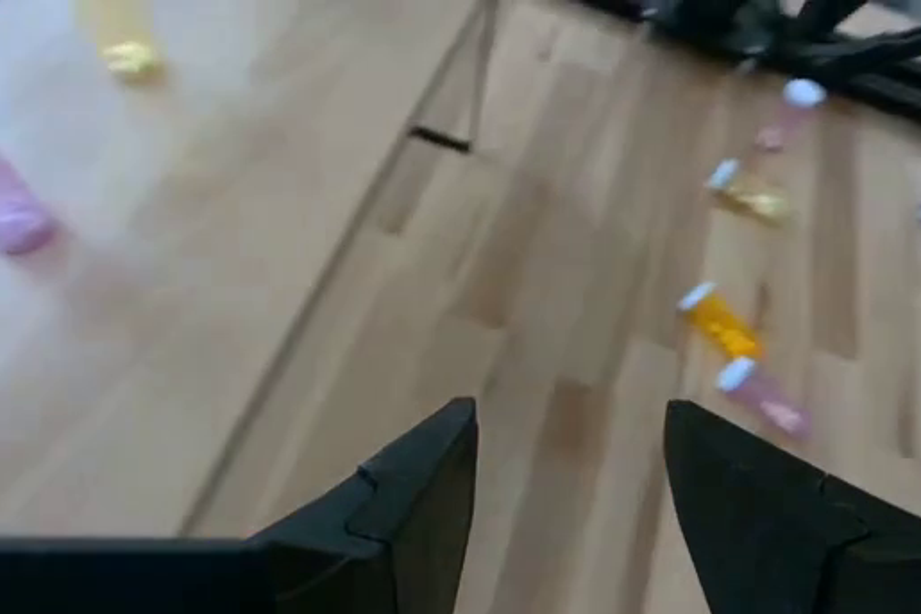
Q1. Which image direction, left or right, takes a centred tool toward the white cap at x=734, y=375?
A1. right

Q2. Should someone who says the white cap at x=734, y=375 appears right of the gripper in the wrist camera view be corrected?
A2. no

